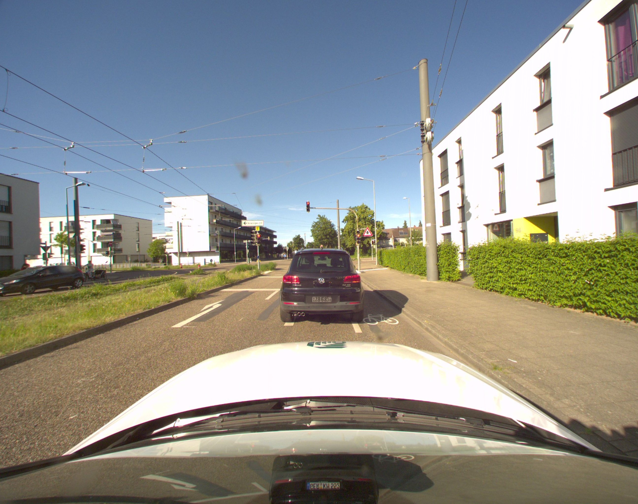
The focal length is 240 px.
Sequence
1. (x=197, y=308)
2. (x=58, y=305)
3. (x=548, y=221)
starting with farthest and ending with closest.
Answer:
(x=548, y=221) → (x=58, y=305) → (x=197, y=308)

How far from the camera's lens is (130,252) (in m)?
63.6

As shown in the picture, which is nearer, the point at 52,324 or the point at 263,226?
the point at 52,324

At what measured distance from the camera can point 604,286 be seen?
4454 mm

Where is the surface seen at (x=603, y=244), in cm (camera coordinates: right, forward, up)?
(524, 447, 11)

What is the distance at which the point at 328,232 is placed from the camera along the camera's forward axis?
6701 cm

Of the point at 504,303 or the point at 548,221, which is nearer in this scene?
the point at 504,303

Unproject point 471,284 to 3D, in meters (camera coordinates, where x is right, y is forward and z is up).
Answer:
(5.50, 8.86, -1.25)

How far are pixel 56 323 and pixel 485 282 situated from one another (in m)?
11.6

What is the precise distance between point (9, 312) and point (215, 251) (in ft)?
169

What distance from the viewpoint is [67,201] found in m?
21.7

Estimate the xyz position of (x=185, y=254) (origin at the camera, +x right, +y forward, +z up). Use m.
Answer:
(-30.91, 53.60, -0.86)

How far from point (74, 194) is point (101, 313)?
2707 cm

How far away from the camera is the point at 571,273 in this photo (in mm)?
5121

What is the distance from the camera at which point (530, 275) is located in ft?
20.3

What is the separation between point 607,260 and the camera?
14.5ft

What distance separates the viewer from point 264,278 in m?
14.8

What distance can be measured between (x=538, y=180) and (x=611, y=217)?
2.88 m

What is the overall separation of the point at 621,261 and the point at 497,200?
29.3 ft

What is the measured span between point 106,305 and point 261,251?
229ft

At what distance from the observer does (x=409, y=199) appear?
3144cm

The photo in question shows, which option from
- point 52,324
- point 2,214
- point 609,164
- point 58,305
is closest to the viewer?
point 52,324

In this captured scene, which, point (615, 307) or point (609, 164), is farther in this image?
point (609, 164)
